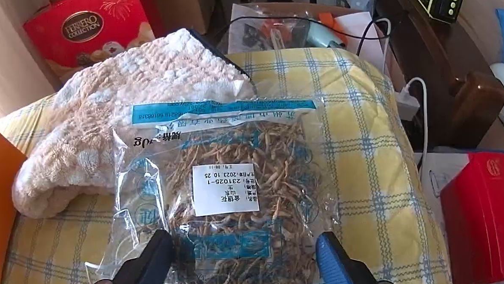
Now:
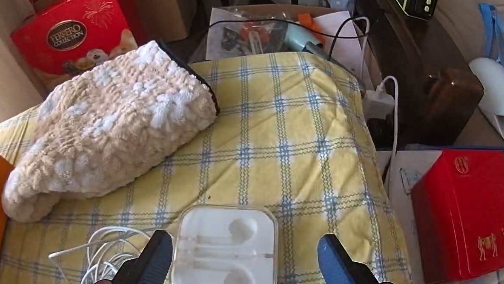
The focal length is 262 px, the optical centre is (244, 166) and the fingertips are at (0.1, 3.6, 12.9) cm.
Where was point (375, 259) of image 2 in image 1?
[423, 260]
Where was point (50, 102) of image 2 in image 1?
[67, 89]
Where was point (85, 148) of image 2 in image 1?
[114, 137]
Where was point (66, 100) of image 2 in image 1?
[87, 87]
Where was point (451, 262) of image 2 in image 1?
[484, 264]
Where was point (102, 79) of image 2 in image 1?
[127, 66]
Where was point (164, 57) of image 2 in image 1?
[197, 45]
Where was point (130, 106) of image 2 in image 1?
[163, 94]
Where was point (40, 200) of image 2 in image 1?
[56, 195]
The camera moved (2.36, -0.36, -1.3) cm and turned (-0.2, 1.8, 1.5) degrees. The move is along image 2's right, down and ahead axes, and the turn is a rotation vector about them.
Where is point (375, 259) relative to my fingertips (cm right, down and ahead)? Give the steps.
Same point in image 1: (423, 260)
Lens distortion: too large to triangulate
Depth by eye ≈ 13.8 cm
Right of the camera ≈ 8.0 cm
Down from the camera ≈ 5.7 cm
From the fingertips = (right, down, depth) − fingertips = (8.0, 5.7, 13.8) − (0.1, 3.6, 12.9) = (7.9, 2.1, 0.9) cm
Between the fingers? no
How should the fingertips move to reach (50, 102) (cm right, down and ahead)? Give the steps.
Same point in image 1: (67, 89)
Lens distortion: too large to triangulate
Depth by eye ≈ 20.9 cm
Right of the camera ≈ -20.1 cm
Down from the camera ≈ -6.5 cm
From the fingertips = (right, down, depth) − fingertips = (-20.1, -6.5, 20.9) − (0.1, 3.6, 12.9) = (-20.2, -10.1, 8.0) cm
Between the fingers? no
